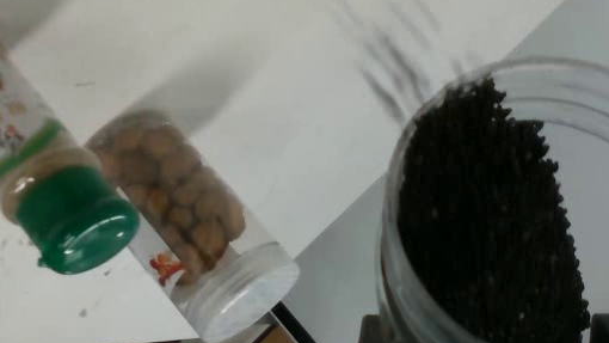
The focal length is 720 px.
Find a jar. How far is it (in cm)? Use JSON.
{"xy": [216, 261], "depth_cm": 37.0}
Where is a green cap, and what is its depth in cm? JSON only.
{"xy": [73, 215], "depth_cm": 25.0}
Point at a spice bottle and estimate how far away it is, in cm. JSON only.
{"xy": [56, 194], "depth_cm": 25.2}
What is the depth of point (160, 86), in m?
0.39
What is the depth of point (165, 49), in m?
0.37
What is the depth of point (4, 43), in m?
0.30
